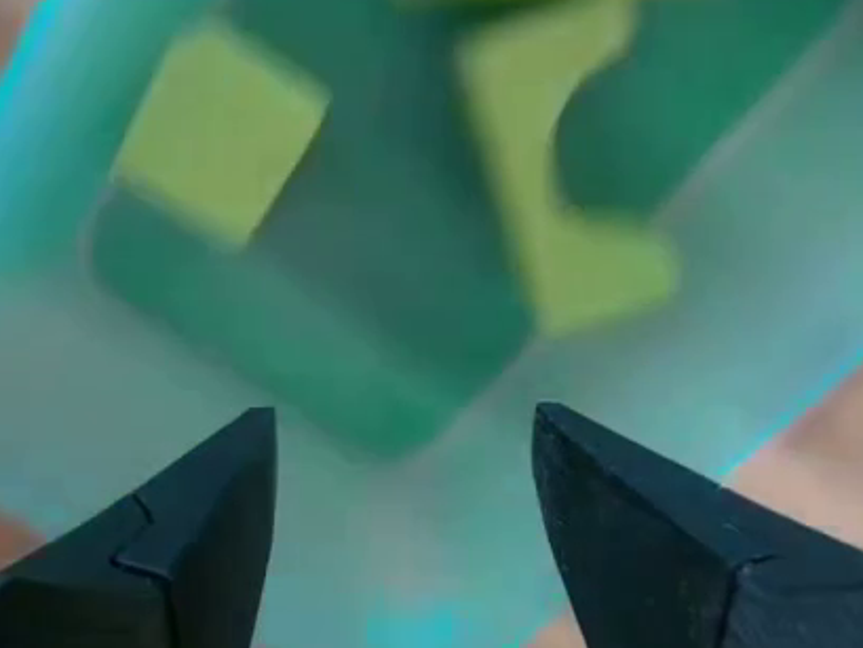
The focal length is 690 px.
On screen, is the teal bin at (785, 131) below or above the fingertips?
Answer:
above
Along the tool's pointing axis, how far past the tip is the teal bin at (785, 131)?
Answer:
2.5 in
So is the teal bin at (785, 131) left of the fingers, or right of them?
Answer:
right
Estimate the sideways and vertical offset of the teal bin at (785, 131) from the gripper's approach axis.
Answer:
right by 3.5 in and up by 1.6 in
